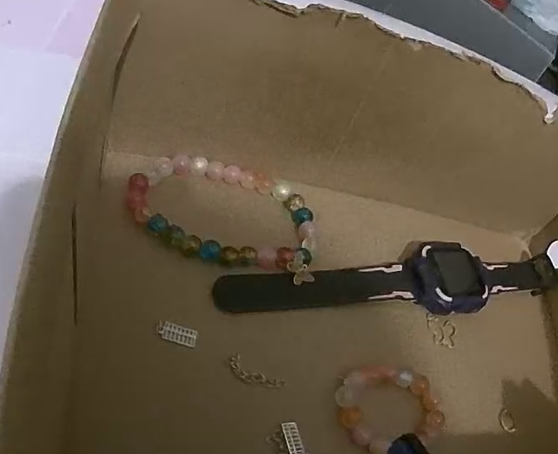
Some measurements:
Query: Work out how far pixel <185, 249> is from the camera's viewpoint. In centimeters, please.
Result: Roughly 23.5 cm
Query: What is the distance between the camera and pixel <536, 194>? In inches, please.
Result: Roughly 11.8 in
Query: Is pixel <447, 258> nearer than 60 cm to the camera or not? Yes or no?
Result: Yes
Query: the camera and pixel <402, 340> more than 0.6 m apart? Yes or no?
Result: No
